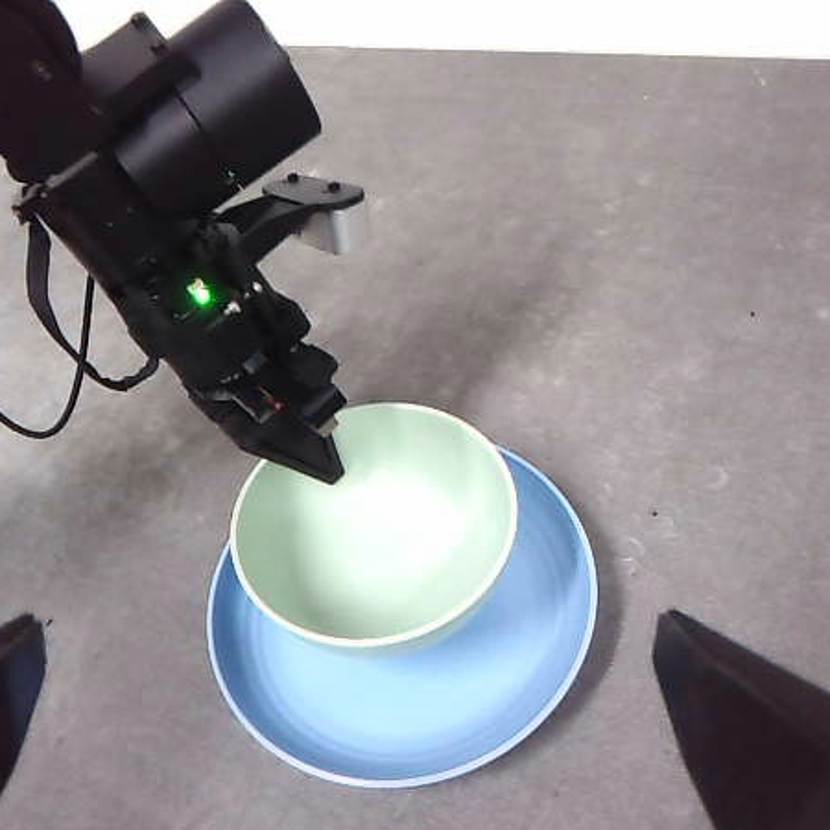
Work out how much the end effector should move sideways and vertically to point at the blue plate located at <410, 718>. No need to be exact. 3 cm right / 20 cm down
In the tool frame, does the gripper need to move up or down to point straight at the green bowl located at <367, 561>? down
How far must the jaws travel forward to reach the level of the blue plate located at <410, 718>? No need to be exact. about 22 cm
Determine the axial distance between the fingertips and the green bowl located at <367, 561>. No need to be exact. about 26 cm
